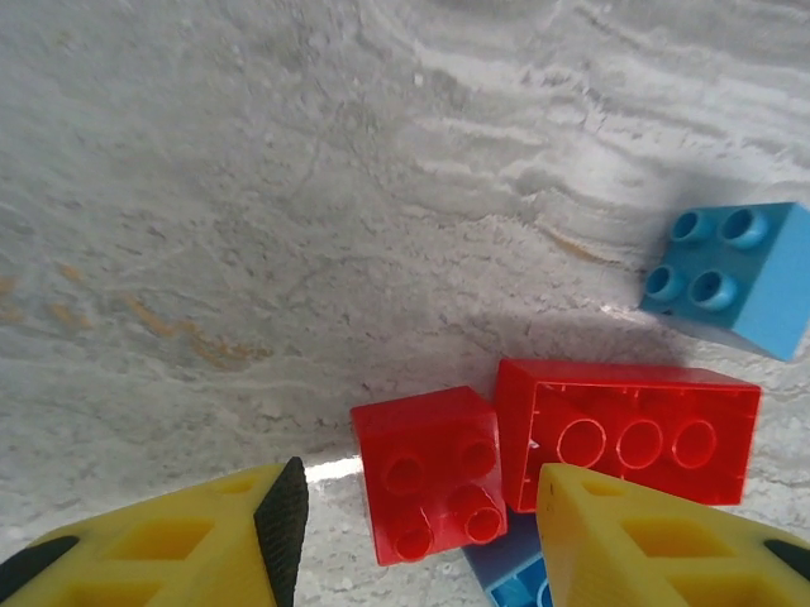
Prompt: Which direction, right or left, must x grow across the image so that the small blue brick at (729, 283) gets a larger x than the red lego at (428, 445)?
Response: right

Prompt: Of the two ends of the x-interval covering the red lego at (428, 445) and the small blue brick at (729, 283), which, right or left, is set by the small blue brick at (729, 283)?
Response: right

